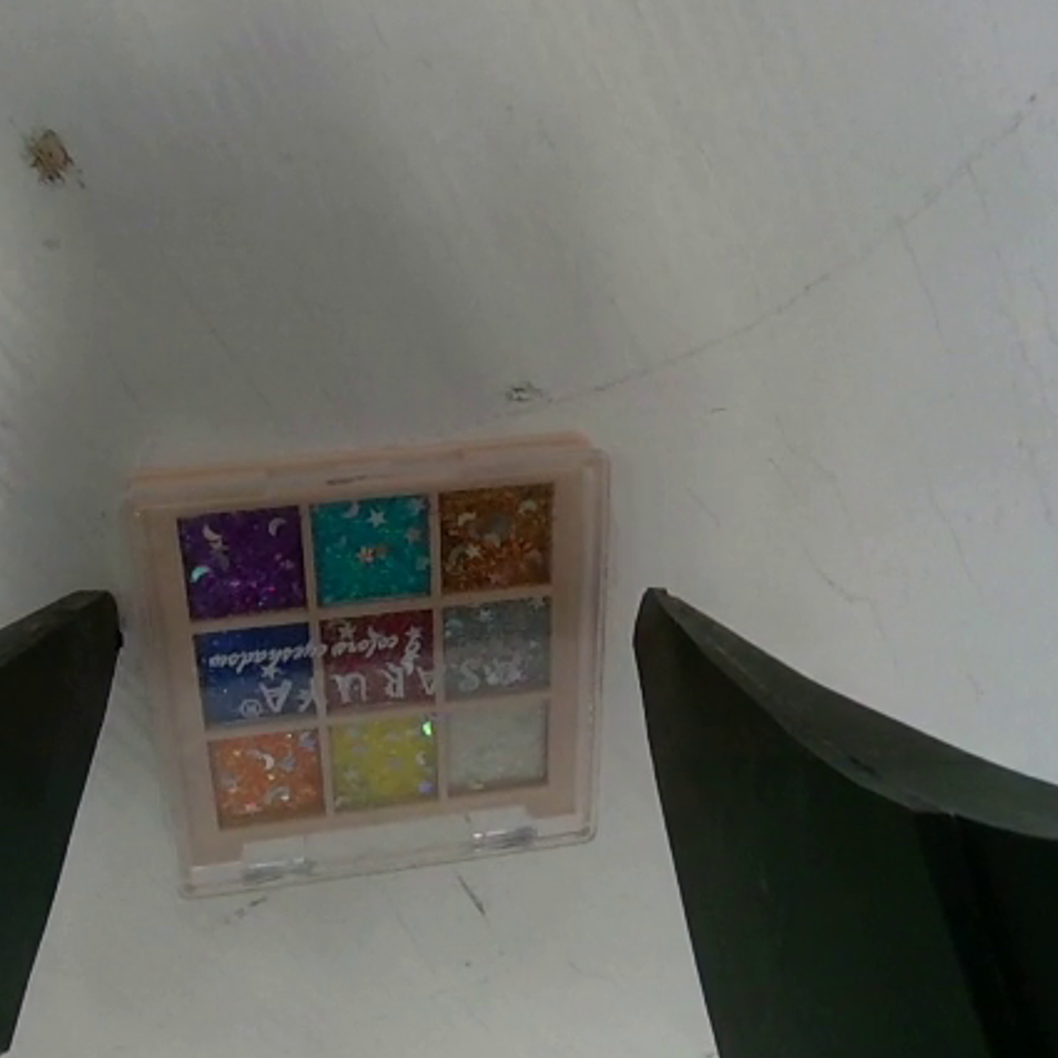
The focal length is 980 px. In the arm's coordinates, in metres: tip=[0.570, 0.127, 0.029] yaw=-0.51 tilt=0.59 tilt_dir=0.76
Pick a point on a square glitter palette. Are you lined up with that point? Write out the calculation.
Square glitter palette: at (369, 631)
Going straight down, the gripper lands at: (373, 605)
Error right in the image: about 0.000 m
Error up in the image: about -0.004 m
Image right, in the arm's axes = (cos(yaw), sin(yaw)) = (cos(-0.51), sin(-0.51)) = (0.873, -0.488)
Image up, in the arm's axes = (-sin(yaw), cos(yaw)) = (0.488, 0.873)
Move = error right * image right + error up * image up = 0.000 * (0.873, -0.488) + (-0.004) * (0.488, 0.873) = (-0.002, -0.003) m
Goal = tip + move = (0.570, 0.127) + (-0.002, -0.003) = (0.568, 0.124) m
Length of the move = sqrt((-0.002)^2 + (-0.003)^2) = 0.004 m
Lined up (within 0.02 m)? 0.004 < 0.02, so yes
